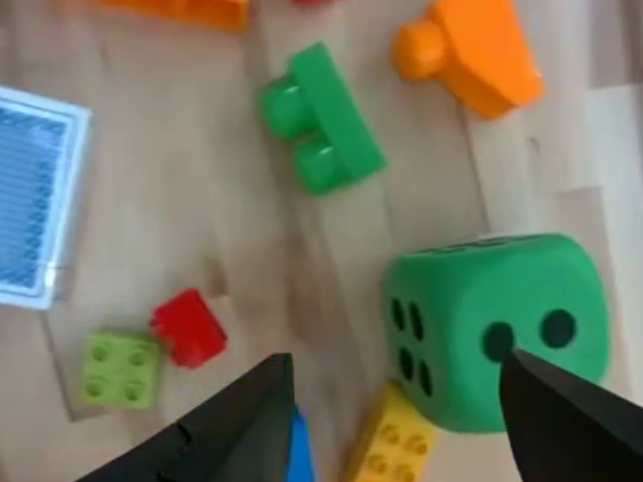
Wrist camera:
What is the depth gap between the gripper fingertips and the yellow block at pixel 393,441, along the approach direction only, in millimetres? 130 millimetres.
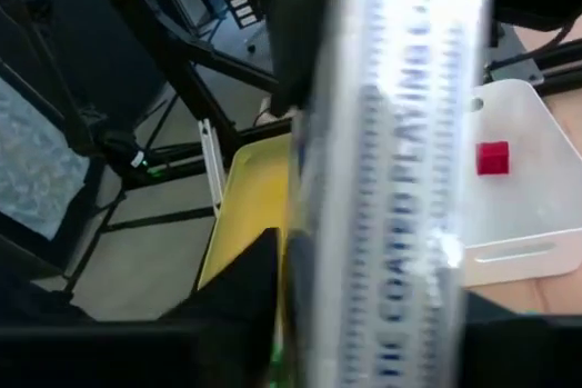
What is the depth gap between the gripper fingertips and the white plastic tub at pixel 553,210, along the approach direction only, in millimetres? 225 millimetres.
